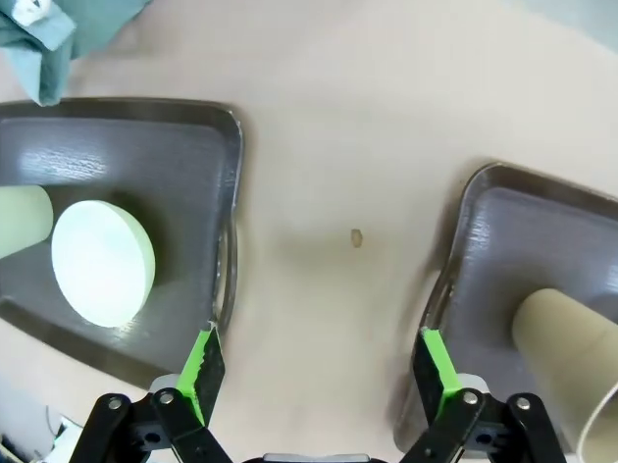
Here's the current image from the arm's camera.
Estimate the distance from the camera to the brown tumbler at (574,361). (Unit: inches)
The camera is separated from the brown tumbler at (574,361) by 6.6 in.

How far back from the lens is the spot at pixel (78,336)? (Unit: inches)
The estimated depth of the spot at pixel (78,336) from the camera is 14.1 in.

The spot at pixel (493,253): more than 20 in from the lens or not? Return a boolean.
False

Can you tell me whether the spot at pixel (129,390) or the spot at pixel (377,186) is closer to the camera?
The spot at pixel (129,390) and the spot at pixel (377,186) differ in depth, and the closer of them is the spot at pixel (377,186).

